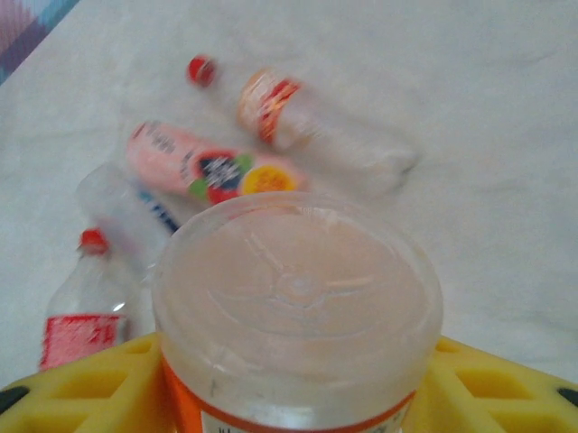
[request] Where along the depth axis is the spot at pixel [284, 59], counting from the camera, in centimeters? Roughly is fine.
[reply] 39 cm
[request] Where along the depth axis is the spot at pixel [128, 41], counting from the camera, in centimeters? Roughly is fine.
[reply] 44 cm
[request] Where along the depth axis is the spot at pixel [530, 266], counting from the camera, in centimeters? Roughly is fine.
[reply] 29 cm
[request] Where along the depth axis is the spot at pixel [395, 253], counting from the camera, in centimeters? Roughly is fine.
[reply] 8 cm
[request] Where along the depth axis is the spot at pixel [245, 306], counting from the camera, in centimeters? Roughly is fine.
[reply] 6 cm
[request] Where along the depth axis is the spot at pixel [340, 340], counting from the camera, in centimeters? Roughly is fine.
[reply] 6 cm
